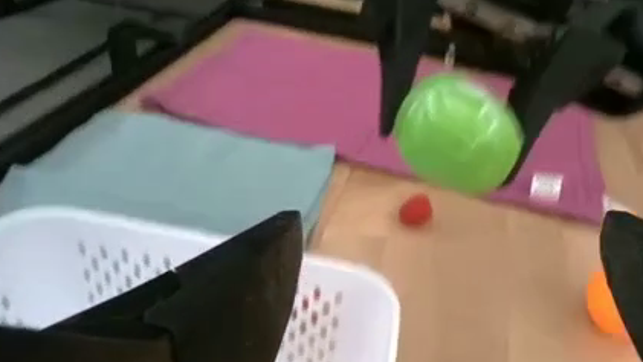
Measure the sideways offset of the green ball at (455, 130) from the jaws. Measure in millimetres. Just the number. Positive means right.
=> +11
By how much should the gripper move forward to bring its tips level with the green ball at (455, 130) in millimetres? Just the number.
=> 75
